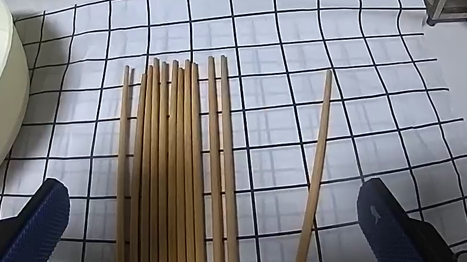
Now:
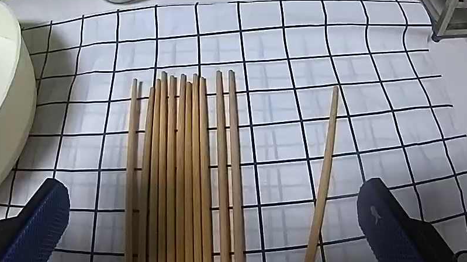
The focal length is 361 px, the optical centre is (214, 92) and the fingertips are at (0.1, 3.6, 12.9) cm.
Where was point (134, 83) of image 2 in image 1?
[126, 70]
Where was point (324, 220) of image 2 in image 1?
[318, 205]
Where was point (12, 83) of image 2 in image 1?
[3, 73]
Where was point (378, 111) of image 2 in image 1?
[372, 94]
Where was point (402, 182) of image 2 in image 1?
[398, 166]
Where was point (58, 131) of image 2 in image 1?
[50, 119]
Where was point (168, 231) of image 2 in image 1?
[160, 217]
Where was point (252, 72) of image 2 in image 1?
[244, 56]
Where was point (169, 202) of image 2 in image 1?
[161, 188]
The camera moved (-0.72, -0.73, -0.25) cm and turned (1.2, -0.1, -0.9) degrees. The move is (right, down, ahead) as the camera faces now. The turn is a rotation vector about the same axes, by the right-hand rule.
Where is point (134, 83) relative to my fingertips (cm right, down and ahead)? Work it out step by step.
Same point in image 1: (126, 70)
Lens distortion: small
Corrected for the turn = (126, 70) rotated by (-1.2, 0.1, 0.9) degrees = (127, 76)
Parallax in x = 127 - 134 = -7 px, too small to triangulate
Depth: about 36.5 cm
Right of the camera = (x - centre x) * depth / focal length = (134 - 214) * 36.5 / 361 = -8.1 cm
Down from the camera = (y - centre y) * depth / focal length = (83 - 92) * 36.5 / 361 = -0.9 cm
From the fingertips = (right, down, depth) - fingertips = (-8.1, -0.9, 36.5) - (0.1, 3.6, 12.9) = (-8.2, -4.5, 23.6) cm
Between the fingers? no
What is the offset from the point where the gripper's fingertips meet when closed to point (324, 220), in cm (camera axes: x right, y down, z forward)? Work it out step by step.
Same point in image 1: (318, 205)
Lens distortion: too large to triangulate
Depth: about 27.5 cm
Right of the camera: about 9.1 cm
Down from the camera: about 10.6 cm
From the fingertips = (right, down, depth) - fingertips = (9.1, 10.6, 27.5) - (0.1, 3.6, 12.9) = (9.0, 7.0, 14.6) cm
Between the fingers? no
